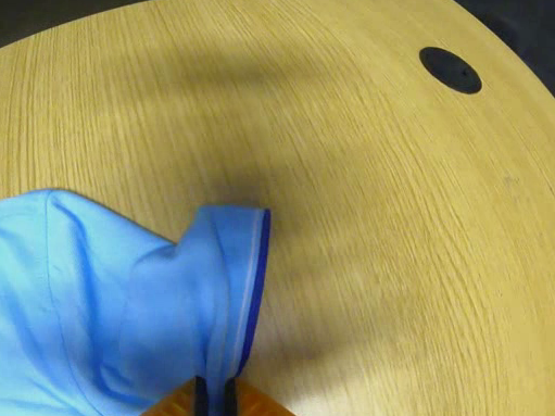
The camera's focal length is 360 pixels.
is the camera less than 10 centimetres away from the spot at 13,146
(A) No
(B) Yes
=> A
How far away from the viewer does the spot at 179,202 sit?
(A) 26 centimetres
(B) 9 centimetres
(C) 16 centimetres
=> C
whats closer to the camera the spot at 315,205 or the spot at 173,383
(A) the spot at 173,383
(B) the spot at 315,205
=> A
Is the spot at 74,404 or is the spot at 28,189 the farther one from the camera?
(A) the spot at 74,404
(B) the spot at 28,189
=> B
How far does the camera sit from the spot at 284,284?
(A) 7 centimetres
(B) 15 centimetres
(C) 3 centimetres
=> B
how far the spot at 28,189 from the spot at 74,404
(A) 13 centimetres
(B) 25 centimetres
(C) 48 centimetres
=> A
